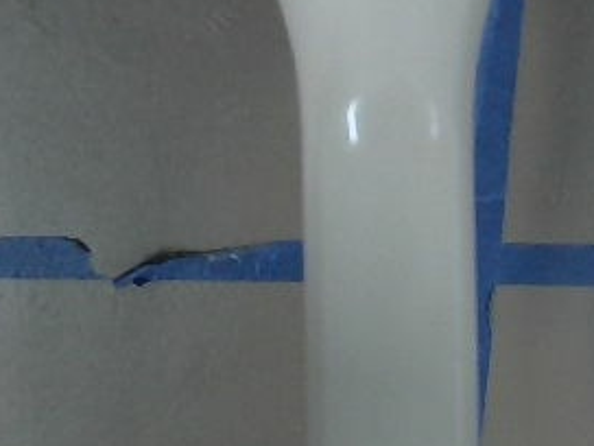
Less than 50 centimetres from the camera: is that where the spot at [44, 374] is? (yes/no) Yes
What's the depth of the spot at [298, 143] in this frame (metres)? 0.21 metres
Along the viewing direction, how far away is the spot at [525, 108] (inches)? 8 inches
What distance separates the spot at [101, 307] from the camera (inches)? 9 inches
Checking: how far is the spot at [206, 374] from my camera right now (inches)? 9 inches
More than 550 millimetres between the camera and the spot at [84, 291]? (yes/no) No
